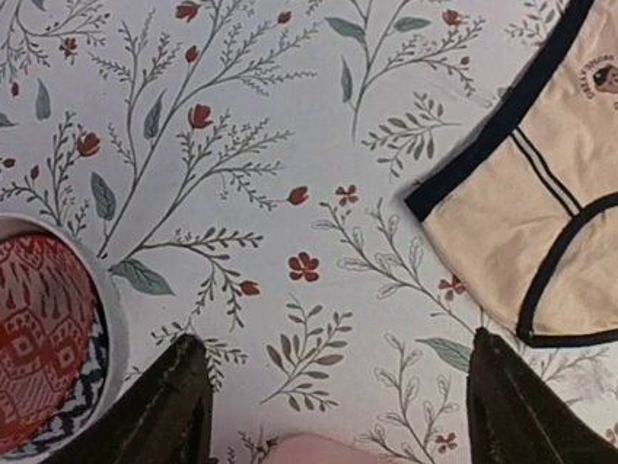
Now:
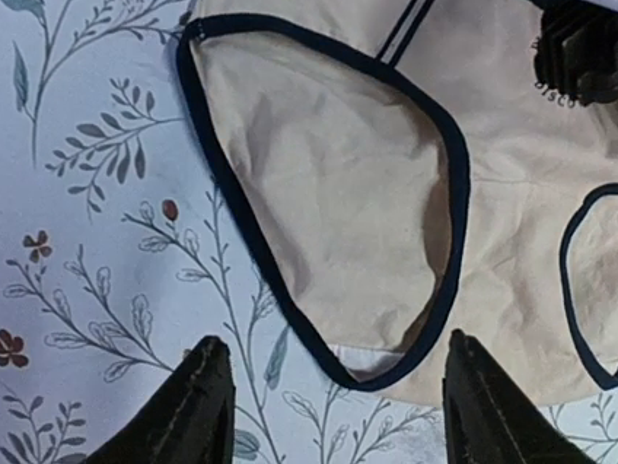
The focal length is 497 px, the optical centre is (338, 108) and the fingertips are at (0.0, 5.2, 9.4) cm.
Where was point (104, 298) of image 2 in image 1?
[390, 236]
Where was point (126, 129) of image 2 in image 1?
[422, 125]
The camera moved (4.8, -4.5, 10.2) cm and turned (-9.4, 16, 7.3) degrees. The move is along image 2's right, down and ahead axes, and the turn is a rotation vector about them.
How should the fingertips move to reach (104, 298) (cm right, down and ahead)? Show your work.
Same point in image 1: (390, 236)
Lens distortion: too large to triangulate
Depth ≈ 16.3 cm
Right of the camera ≈ -8.8 cm
Down from the camera ≈ 7.1 cm
From the fingertips = (right, down, depth) - fingertips = (-8.8, 7.1, 16.3) - (0.0, 5.2, 9.4) = (-8.8, 1.9, 6.9) cm
Would closing now pinch that exact spot? no
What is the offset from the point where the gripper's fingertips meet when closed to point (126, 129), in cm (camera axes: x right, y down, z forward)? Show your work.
Same point in image 1: (422, 125)
Lens distortion: too large to triangulate
Depth ≈ 17.8 cm
Right of the camera ≈ -8.1 cm
Down from the camera ≈ 0.8 cm
From the fingertips = (right, down, depth) - fingertips = (-8.1, 0.8, 17.8) - (0.0, 5.2, 9.4) = (-8.1, -4.4, 8.4) cm
Would closing now pinch that exact spot? no
